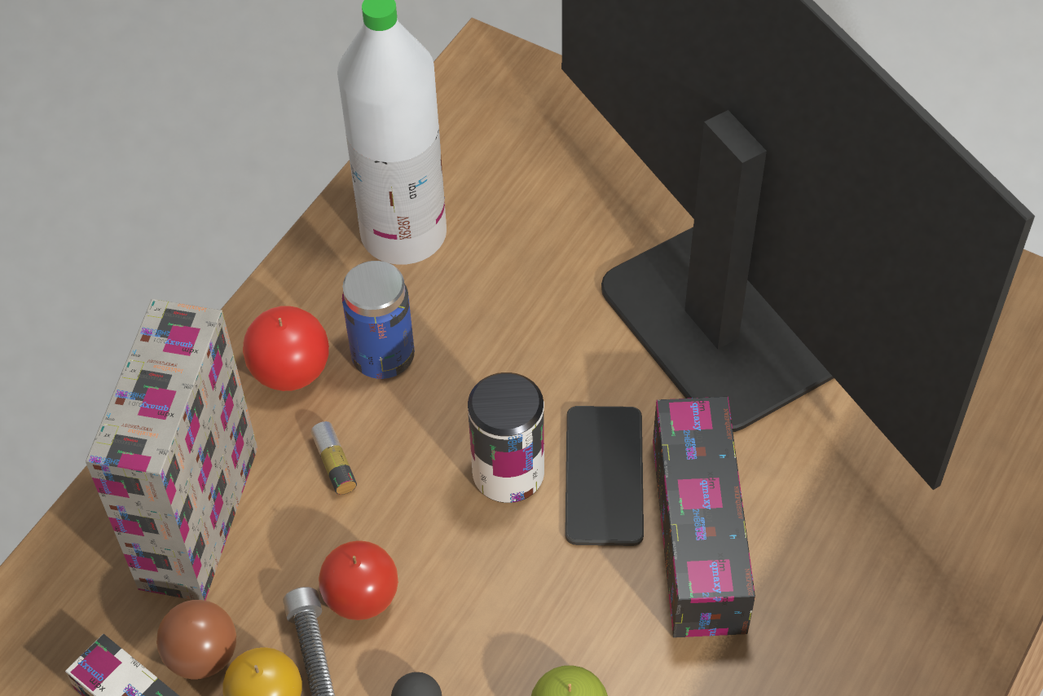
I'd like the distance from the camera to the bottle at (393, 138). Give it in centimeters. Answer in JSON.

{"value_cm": 162}

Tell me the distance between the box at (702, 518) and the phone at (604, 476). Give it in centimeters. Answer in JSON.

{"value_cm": 13}

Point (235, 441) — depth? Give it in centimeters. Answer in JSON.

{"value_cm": 157}

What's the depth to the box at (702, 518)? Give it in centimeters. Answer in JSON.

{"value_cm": 151}

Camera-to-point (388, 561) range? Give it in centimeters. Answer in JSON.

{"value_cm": 152}

